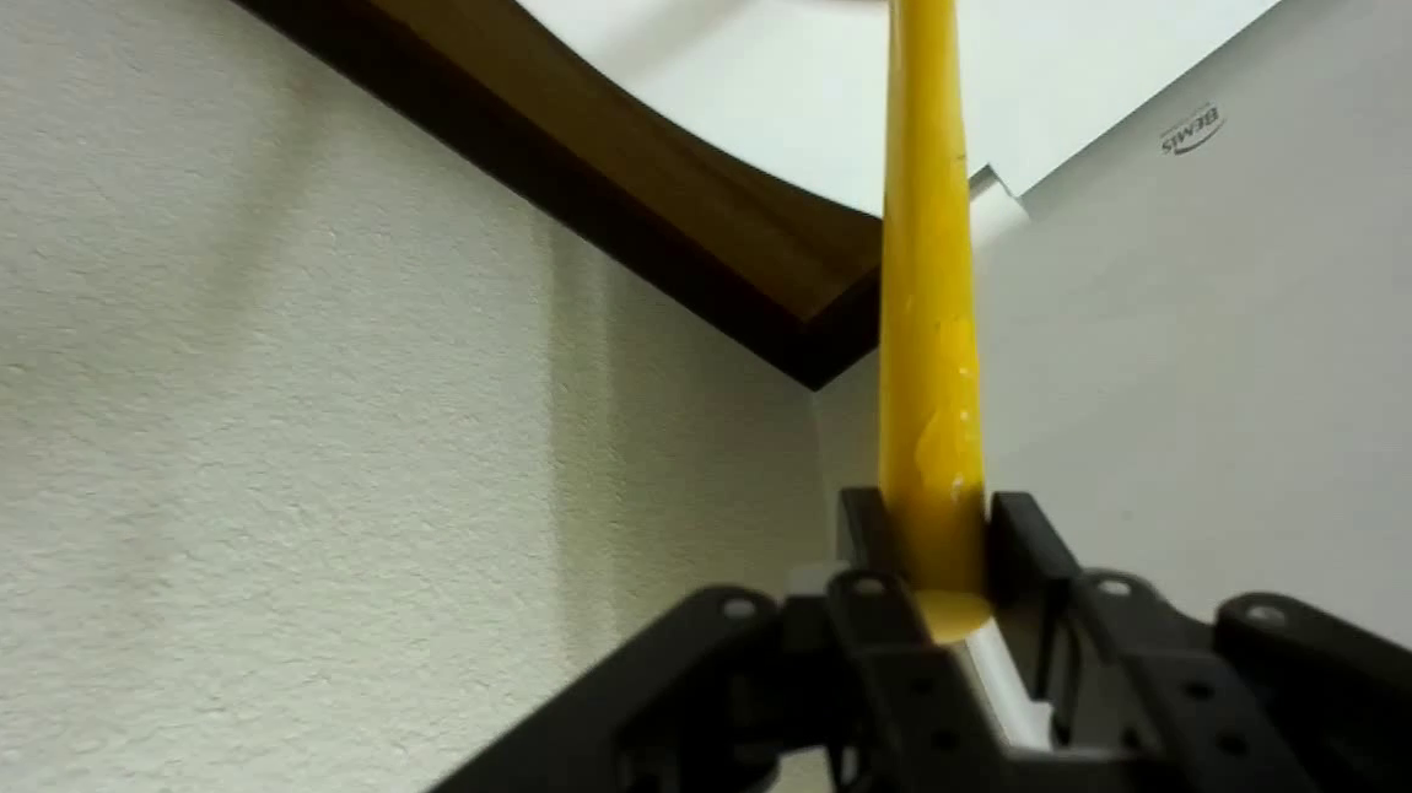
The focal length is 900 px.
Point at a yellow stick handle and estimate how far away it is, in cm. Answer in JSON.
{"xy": [933, 462], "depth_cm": 16.9}
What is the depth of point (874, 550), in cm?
14.2
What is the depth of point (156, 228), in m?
0.543
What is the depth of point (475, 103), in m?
0.825
